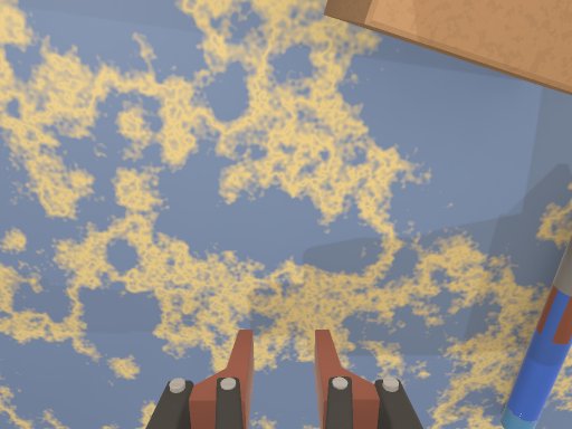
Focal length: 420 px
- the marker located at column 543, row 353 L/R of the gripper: right
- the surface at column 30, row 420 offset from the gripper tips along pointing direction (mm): 26
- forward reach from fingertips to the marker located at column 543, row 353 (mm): 9
